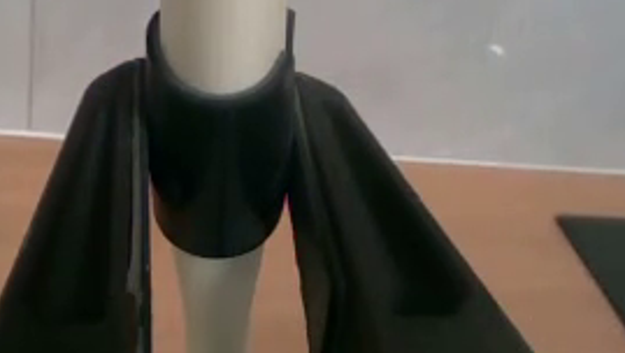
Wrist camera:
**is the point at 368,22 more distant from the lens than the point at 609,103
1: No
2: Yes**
1: No

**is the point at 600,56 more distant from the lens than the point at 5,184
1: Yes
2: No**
1: Yes

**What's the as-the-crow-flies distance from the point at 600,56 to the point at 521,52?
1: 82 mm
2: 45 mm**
1: 82 mm

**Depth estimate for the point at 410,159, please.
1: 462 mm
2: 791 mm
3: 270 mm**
2: 791 mm

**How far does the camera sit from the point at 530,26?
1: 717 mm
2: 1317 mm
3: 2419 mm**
1: 717 mm

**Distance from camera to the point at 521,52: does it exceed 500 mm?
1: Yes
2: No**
1: Yes

